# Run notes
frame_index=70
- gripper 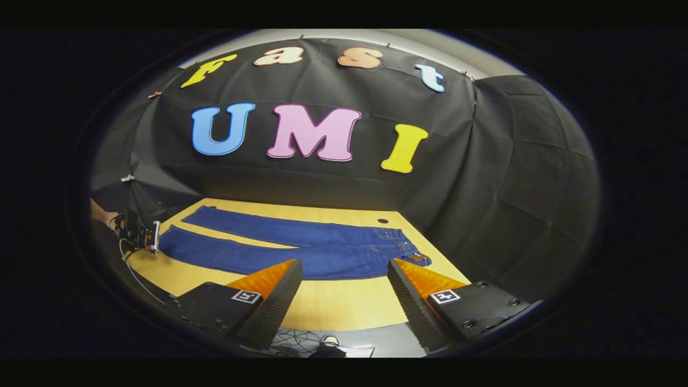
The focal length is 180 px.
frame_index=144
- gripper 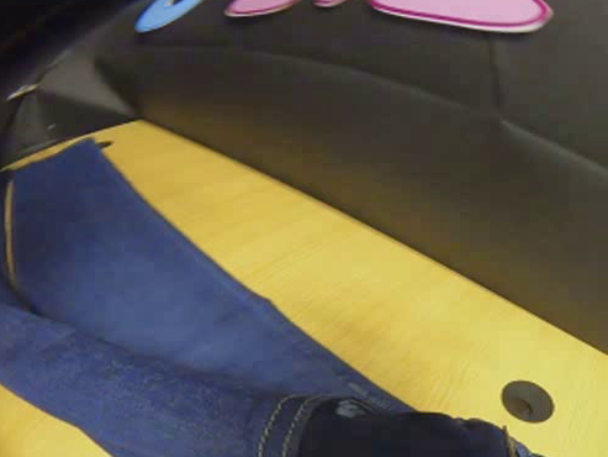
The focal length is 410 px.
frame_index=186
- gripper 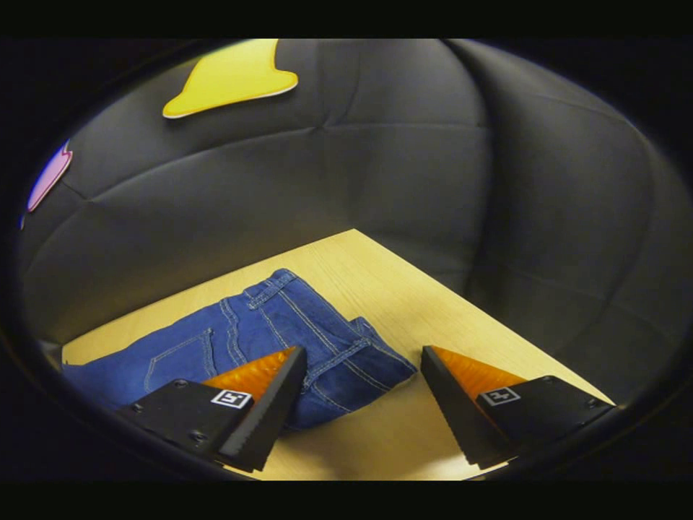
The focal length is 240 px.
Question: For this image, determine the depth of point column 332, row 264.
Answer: Approximately 0.289 metres.

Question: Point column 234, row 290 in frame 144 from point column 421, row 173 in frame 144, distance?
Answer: They're about 0.197 metres apart.

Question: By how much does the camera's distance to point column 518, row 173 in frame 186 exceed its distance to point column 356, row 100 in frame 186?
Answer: Point column 518, row 173 in frame 186 sits 0.046 metres further back.

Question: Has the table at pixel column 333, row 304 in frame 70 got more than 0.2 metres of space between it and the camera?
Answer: Yes

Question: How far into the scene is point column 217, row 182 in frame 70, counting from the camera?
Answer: Around 0.640 metres.

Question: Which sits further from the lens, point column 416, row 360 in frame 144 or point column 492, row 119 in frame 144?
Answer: Farther: point column 416, row 360 in frame 144

